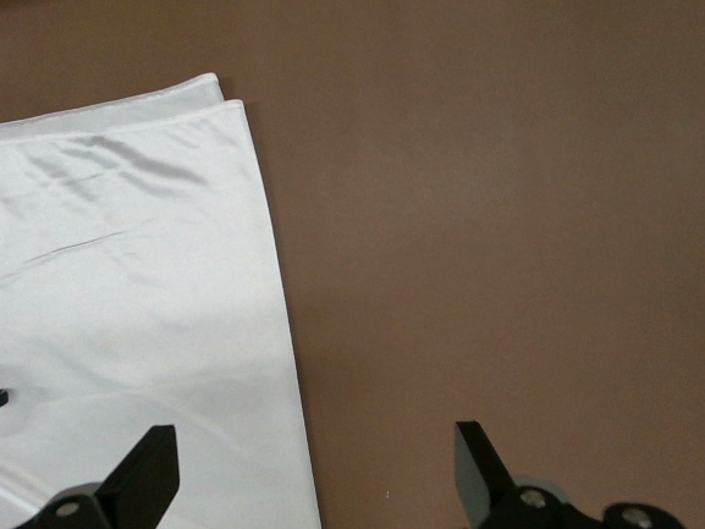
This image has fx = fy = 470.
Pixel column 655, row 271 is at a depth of 59.6 centimetres.
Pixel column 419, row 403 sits 61.0 centimetres from the camera.
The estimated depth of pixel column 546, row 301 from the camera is 60.0 centimetres.
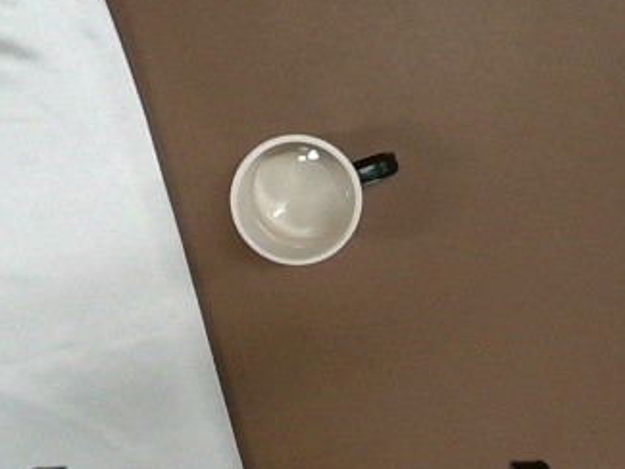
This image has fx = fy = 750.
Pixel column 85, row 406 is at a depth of 65.9 centimetres.
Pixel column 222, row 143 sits 61.9 centimetres from the camera.
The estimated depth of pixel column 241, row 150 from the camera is 61.9 centimetres.
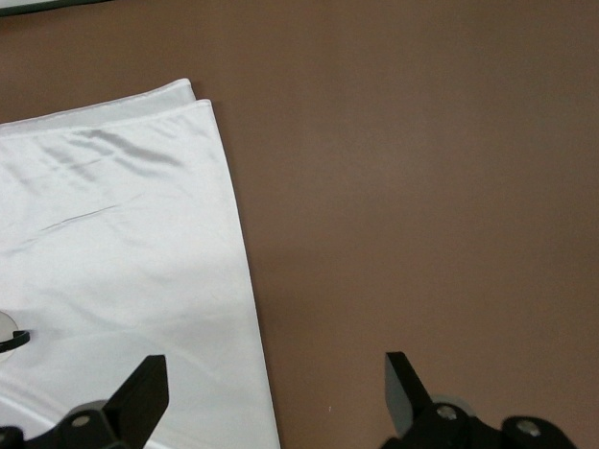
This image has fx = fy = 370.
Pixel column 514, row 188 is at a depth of 58.5 centimetres.
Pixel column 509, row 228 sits 58.9 centimetres from the camera.
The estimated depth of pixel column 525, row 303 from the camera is 59.5 centimetres.
